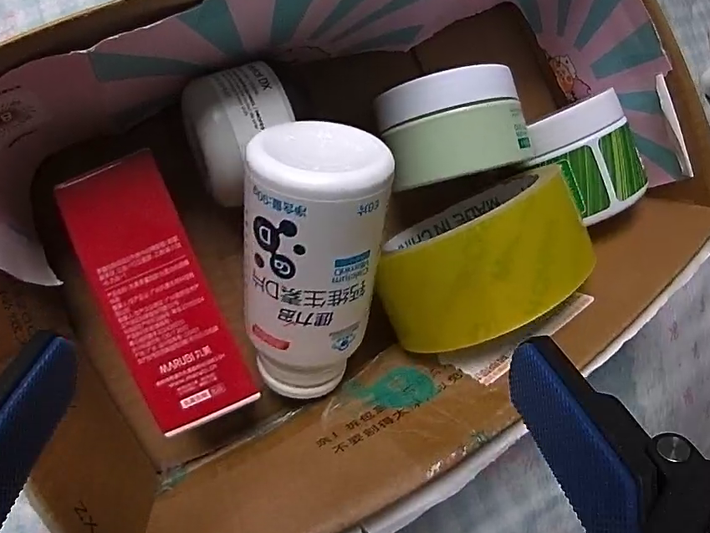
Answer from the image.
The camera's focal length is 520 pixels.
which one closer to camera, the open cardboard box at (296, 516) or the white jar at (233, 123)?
open cardboard box
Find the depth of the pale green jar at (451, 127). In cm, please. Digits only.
20.1
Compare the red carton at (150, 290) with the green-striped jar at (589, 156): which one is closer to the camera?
red carton
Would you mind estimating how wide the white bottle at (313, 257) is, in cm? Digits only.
4.7
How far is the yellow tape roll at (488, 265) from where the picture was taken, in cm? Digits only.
17.3
